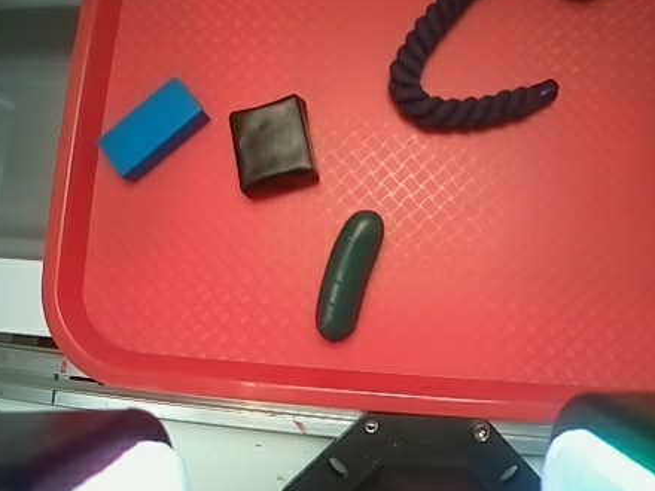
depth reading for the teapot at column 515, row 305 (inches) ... teapot not visible
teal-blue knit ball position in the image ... not visible
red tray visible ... 1
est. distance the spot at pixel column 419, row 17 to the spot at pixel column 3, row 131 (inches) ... 11.2
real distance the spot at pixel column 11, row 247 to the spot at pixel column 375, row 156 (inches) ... 9.6
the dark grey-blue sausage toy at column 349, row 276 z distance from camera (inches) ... 10.5
